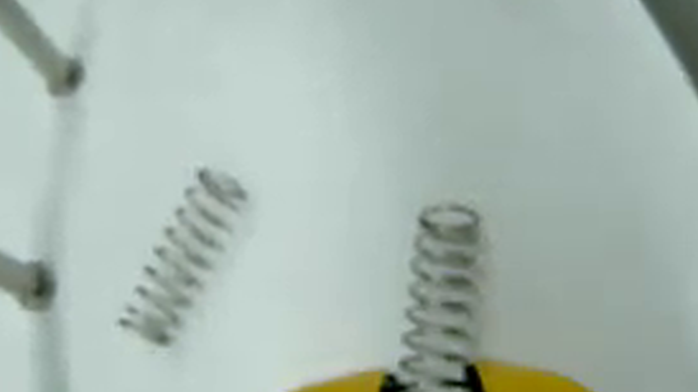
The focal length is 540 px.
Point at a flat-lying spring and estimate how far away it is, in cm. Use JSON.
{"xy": [444, 273], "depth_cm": 13.4}
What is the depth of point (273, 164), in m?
0.156
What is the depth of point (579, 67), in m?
0.166
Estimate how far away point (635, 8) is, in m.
0.178
